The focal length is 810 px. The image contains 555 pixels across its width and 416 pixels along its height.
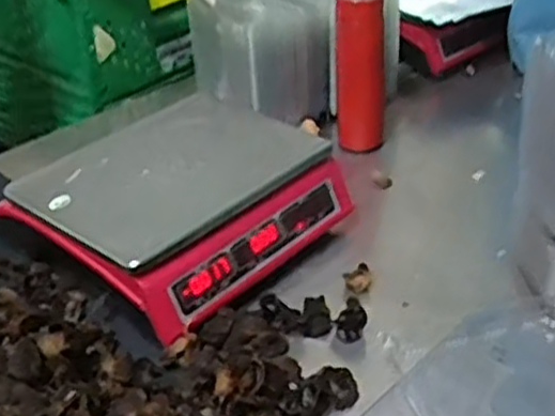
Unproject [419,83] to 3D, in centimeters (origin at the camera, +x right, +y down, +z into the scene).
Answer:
(25.9, -22.6, 146.5)

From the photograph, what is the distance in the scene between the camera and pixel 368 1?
1.12 meters

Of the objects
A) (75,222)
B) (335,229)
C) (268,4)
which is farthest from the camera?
(268,4)

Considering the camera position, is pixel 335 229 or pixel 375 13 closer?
pixel 335 229

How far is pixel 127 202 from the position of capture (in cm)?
91.3

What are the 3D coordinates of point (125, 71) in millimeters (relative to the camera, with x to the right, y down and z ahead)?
(-257, -233, 1403)

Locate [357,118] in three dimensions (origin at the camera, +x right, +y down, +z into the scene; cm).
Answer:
(12.0, -13.4, 121.0)

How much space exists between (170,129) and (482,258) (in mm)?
458

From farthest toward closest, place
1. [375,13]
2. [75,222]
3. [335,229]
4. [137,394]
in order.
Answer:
[375,13] > [335,229] > [75,222] > [137,394]

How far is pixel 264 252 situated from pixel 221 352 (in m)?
0.12

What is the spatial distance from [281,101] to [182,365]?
0.50 m

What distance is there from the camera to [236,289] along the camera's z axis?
2.808 feet

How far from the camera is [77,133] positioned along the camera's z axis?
134.9cm

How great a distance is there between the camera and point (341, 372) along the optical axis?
776 mm

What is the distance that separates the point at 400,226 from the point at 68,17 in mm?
657

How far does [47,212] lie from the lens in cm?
86.3

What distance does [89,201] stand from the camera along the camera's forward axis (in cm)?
89.9

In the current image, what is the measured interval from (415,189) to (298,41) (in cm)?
27.4

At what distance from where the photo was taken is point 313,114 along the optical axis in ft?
4.07

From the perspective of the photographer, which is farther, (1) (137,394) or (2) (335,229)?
(2) (335,229)

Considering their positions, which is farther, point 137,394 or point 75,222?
point 75,222

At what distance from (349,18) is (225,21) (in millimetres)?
175

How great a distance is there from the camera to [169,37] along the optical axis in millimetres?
1504
